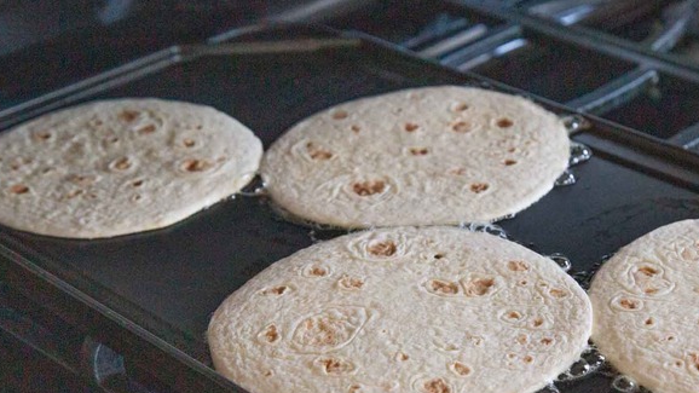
Prompt: Distance of the round tortilla at x=400, y=329 from the lens?
Response: 751 millimetres

Prompt: Which has the lower depth value, the spot at pixel x=429, y=76 or the spot at pixel x=536, y=214?
Response: the spot at pixel x=536, y=214

Prompt: depth from camera for the spot at pixel x=409, y=121
Response: 918 millimetres

Prompt: Depth estimate for the spot at pixel x=346, y=220, please.
Response: 833 millimetres

